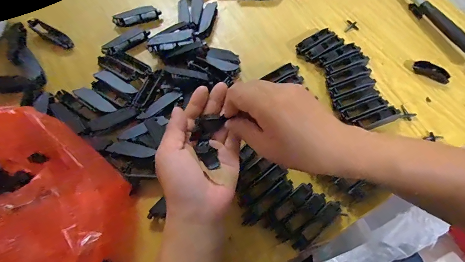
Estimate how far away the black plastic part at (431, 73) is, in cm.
39.8
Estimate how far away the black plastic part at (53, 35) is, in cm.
42.4
